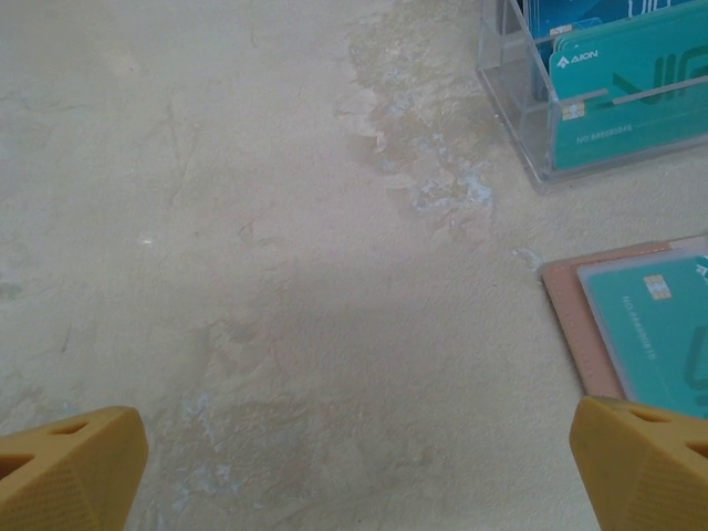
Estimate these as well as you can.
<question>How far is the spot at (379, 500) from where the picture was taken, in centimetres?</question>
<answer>17.2</answer>
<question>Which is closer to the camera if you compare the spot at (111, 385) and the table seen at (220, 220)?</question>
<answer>spot at (111, 385)</answer>
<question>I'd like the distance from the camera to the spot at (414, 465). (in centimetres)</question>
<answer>17.6</answer>
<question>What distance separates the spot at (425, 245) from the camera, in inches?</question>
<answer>8.5</answer>
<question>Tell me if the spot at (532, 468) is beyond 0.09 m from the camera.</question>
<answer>yes</answer>
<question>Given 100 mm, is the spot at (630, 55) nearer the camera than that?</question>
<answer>no</answer>
